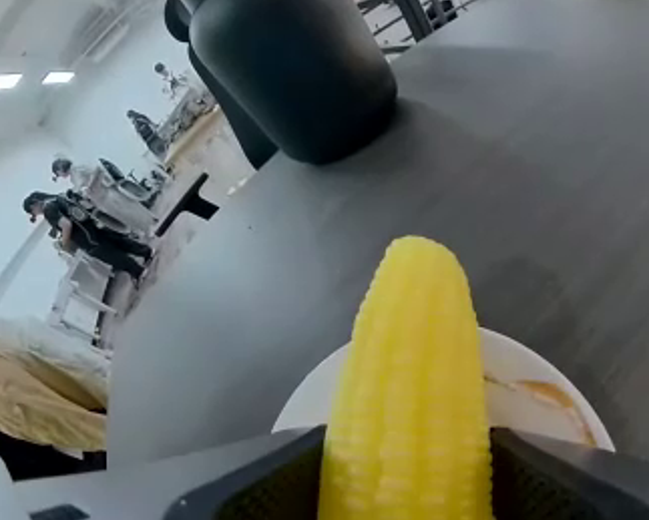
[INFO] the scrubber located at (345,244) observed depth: not in frame
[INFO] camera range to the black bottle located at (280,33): 18.6 cm
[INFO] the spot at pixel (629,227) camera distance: 8.0 cm
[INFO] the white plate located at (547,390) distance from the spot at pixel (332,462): 6.8 cm
